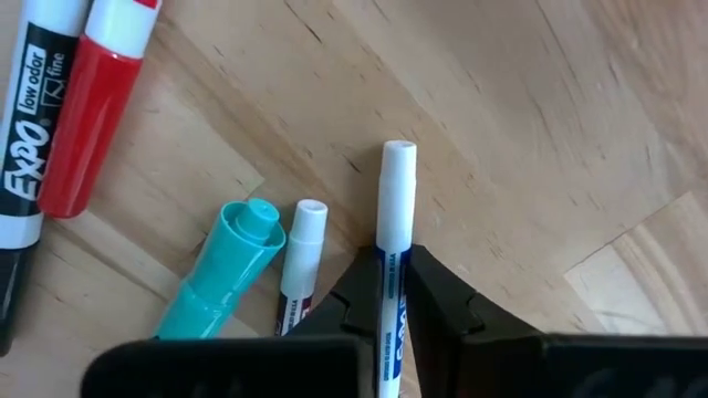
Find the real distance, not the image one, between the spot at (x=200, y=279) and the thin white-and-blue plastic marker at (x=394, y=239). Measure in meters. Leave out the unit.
0.053
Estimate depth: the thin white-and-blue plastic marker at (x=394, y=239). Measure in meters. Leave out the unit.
0.097
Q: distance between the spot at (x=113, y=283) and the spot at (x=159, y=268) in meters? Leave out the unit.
0.016
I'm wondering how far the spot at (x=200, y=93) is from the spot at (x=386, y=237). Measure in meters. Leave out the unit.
0.059
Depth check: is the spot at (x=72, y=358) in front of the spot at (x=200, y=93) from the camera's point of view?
No.
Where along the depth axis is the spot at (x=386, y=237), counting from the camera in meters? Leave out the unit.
0.098
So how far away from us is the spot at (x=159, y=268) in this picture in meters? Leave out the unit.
0.106
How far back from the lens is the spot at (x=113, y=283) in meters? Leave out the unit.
0.107
